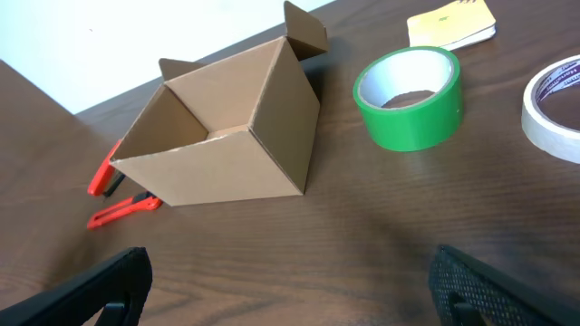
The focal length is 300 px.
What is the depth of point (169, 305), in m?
0.284
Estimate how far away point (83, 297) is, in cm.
6.7
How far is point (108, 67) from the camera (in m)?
0.770
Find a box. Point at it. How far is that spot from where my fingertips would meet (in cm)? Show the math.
Where the fingertips would meet: pixel (286, 269), depth ≈ 9.5 cm
Box: pixel (216, 145), depth ≈ 24.7 cm
Ahead = object depth - fingertip depth = 24.7 - 9.5 = 15.2 cm
Right of the fingertips ≈ -5.9 cm
Down from the fingertips ≈ -4.9 cm
Total distance = sqrt(ahead^2 + right^2 + down^2) = sqrt(15.2^2 + (-5.9)^2 + (-4.9)^2) = 17.0 cm
